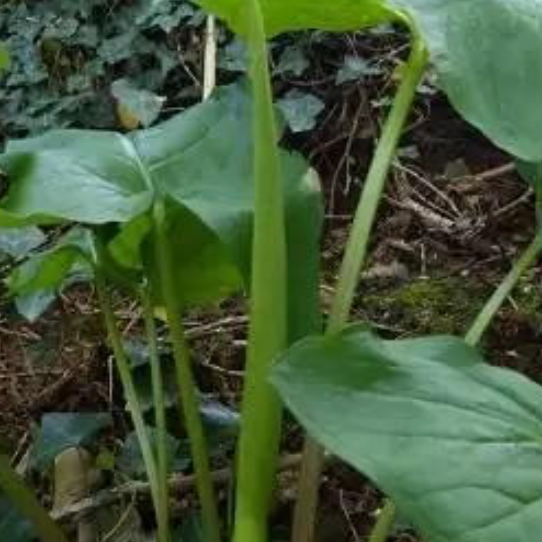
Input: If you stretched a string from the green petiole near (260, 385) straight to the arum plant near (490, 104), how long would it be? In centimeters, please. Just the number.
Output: 13
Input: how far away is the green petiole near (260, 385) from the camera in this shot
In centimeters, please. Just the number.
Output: 63
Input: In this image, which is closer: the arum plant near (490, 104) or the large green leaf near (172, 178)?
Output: arum plant
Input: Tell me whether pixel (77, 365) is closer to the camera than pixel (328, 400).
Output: No.
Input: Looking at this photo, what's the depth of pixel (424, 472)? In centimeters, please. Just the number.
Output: 53
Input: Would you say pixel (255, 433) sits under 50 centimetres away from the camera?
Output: No.
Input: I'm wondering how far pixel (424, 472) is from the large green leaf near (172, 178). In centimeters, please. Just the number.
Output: 25
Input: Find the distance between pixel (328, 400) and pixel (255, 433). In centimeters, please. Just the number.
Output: 8
